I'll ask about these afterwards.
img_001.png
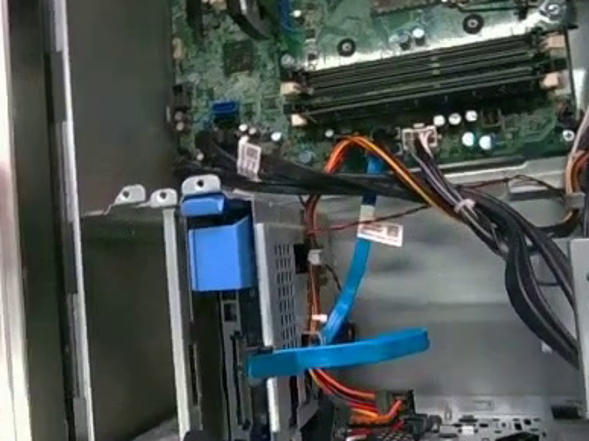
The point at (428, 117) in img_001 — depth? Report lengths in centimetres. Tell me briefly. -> About 36.3cm.
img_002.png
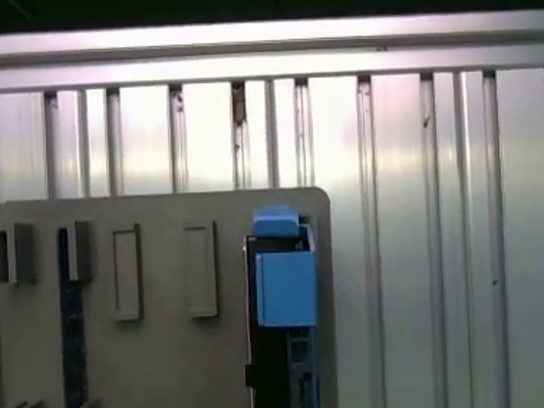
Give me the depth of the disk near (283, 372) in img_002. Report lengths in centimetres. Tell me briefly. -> 20.3cm, roughly.
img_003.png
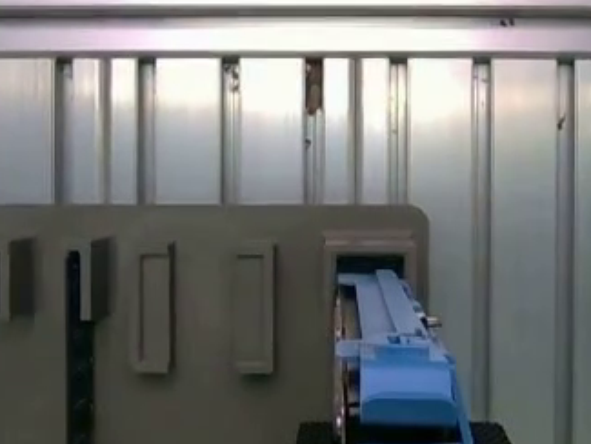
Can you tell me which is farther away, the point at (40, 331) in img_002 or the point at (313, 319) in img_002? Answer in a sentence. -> The point at (40, 331) in img_002 sits farther back.
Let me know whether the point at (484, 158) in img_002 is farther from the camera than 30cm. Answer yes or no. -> yes
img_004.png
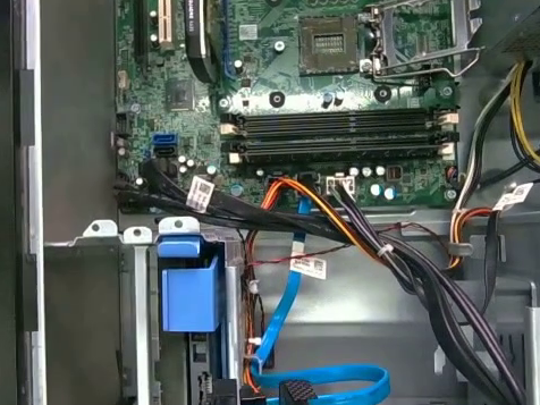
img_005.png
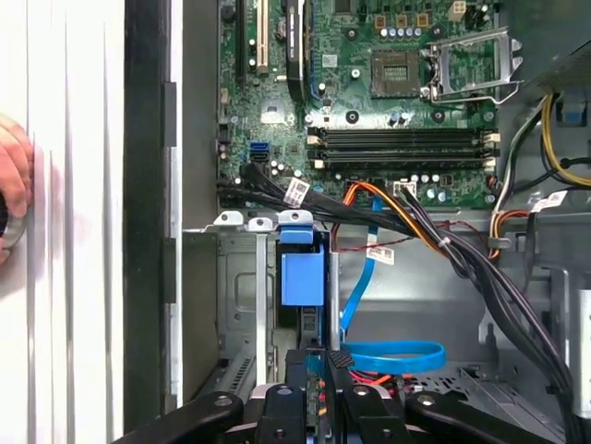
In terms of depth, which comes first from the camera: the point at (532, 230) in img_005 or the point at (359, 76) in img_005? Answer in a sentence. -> The point at (532, 230) in img_005 is nearer.
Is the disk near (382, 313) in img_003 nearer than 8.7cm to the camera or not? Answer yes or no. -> no
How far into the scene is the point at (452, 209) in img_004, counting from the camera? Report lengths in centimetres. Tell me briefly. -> 33.2cm or so.
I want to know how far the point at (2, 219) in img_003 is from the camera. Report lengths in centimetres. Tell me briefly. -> About 34.8cm from the camera.
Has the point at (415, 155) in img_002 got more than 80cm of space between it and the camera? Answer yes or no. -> no
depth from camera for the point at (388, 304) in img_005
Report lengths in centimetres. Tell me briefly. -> Somewhere near 33.9cm.
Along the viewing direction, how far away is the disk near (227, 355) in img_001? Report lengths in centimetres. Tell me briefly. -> Approximately 25.3cm.
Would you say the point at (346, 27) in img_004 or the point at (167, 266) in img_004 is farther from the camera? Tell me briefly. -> The point at (346, 27) in img_004, I'd say.
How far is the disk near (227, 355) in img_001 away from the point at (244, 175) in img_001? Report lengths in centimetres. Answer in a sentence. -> They're about 11.3cm apart.
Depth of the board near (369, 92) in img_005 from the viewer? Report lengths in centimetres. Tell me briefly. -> Roughly 32.5cm.
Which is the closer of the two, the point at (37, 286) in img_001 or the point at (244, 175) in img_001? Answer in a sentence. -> That would be the point at (37, 286) in img_001.
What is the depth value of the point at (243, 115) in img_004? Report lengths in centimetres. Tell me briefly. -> Roughly 32.4cm.
